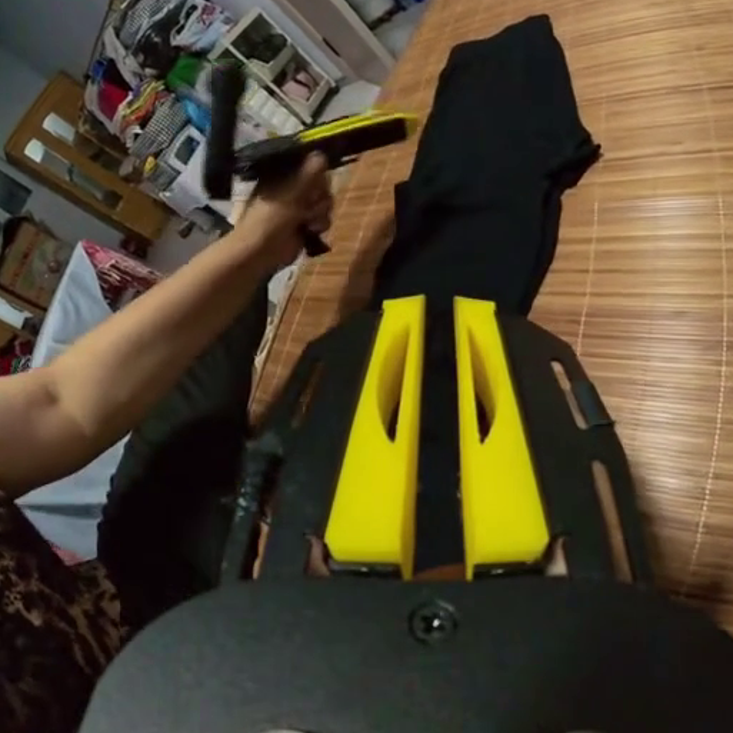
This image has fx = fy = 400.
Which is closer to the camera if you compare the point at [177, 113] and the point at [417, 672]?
point at [417, 672]
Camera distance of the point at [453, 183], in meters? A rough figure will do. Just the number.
0.43
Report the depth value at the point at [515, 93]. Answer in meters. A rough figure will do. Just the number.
0.42
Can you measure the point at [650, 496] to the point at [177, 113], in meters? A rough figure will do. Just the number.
2.63
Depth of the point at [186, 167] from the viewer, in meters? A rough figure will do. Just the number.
2.03
